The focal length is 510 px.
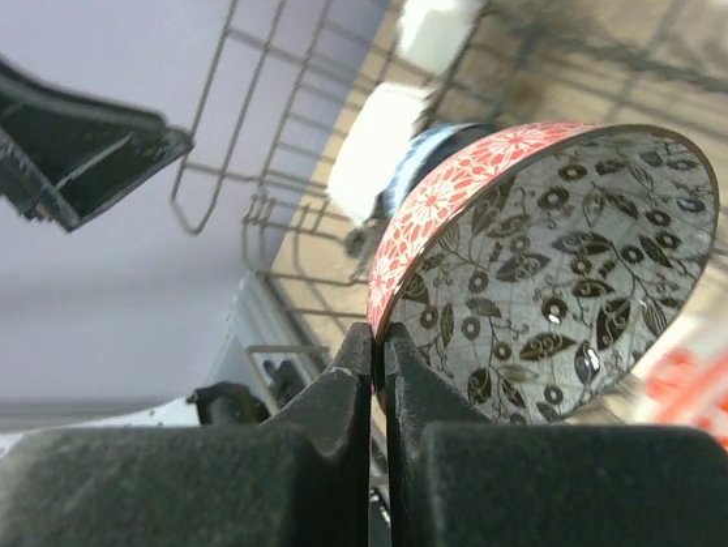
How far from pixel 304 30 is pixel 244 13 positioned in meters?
0.079

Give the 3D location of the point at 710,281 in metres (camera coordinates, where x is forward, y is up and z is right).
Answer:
(0.325, -0.005, 0.228)

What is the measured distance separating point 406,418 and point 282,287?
0.693 meters

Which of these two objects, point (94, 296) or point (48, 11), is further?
point (94, 296)

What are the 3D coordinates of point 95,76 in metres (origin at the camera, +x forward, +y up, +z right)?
(0.589, 0.224, -0.305)

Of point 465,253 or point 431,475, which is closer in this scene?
point 431,475

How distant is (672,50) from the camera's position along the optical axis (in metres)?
0.364

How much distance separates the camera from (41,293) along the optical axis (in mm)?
696

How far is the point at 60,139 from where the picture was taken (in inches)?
10.64

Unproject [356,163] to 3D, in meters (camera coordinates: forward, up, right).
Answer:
(0.421, 0.090, -0.006)

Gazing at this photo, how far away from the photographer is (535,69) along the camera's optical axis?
458 mm

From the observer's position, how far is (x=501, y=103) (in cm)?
48.3

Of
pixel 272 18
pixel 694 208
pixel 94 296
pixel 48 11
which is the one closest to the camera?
pixel 694 208

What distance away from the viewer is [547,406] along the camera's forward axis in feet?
0.635

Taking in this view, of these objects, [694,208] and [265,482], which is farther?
[694,208]

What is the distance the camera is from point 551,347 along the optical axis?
7.79 inches

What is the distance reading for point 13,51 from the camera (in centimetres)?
54.3

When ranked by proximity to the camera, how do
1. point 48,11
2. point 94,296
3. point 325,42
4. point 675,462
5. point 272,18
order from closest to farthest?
point 675,462, point 48,11, point 272,18, point 325,42, point 94,296

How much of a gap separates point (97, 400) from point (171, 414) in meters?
0.367

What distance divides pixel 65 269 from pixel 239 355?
274mm

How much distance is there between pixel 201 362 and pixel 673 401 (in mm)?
799

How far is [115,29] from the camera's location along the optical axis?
22.54 inches

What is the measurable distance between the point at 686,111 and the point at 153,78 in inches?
22.07
